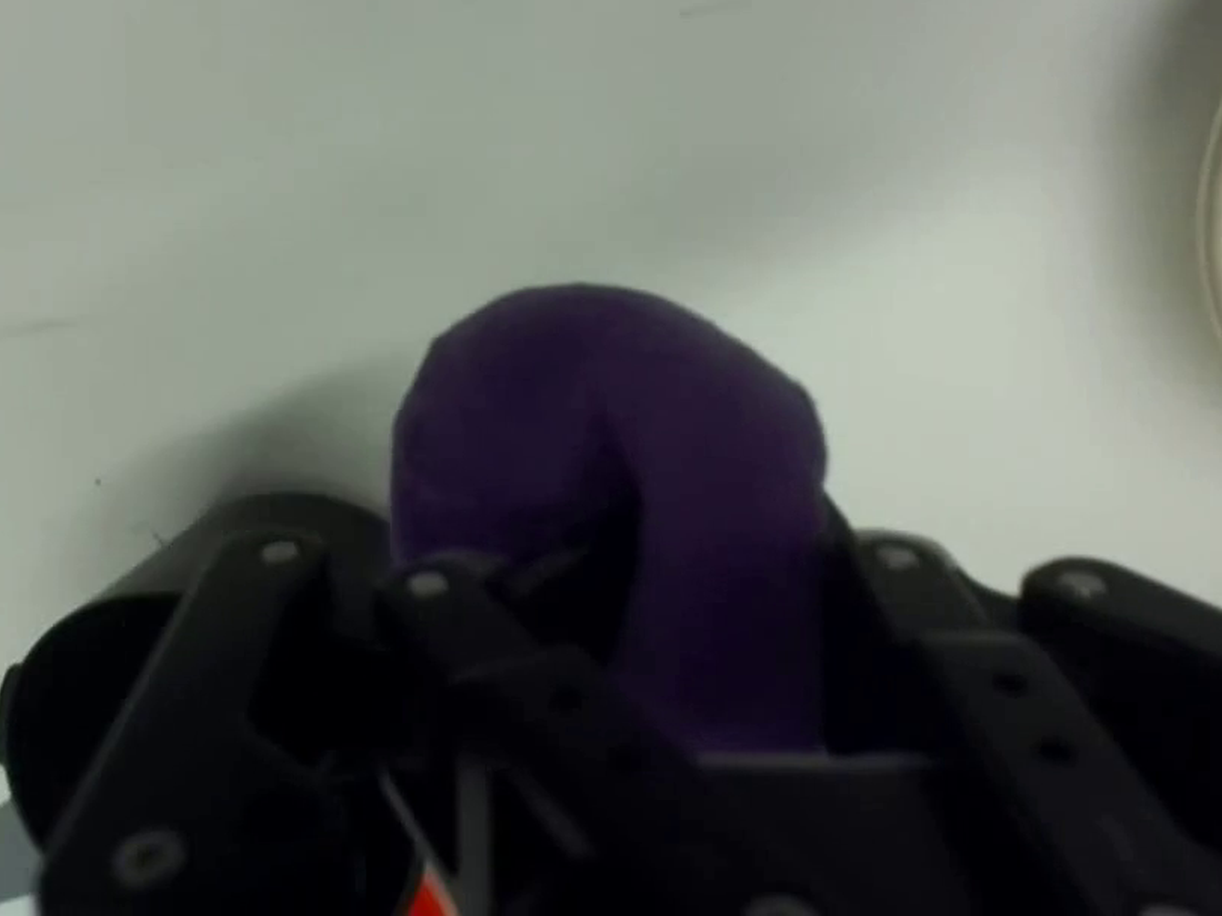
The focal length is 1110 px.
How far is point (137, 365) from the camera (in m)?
0.34
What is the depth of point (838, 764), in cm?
9.7
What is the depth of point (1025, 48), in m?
0.28
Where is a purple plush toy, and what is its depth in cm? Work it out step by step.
Position in the image: (597, 413)
Edges: (427, 355), (817, 613)
Size in the image = √((817 − 427)² + (613 − 355)²) = 468 px
True size ≈ 6.6 cm
Distance = focal length × true size ÷ size in the image = 1110 × 6.6 ÷ 468 = 15.7 cm
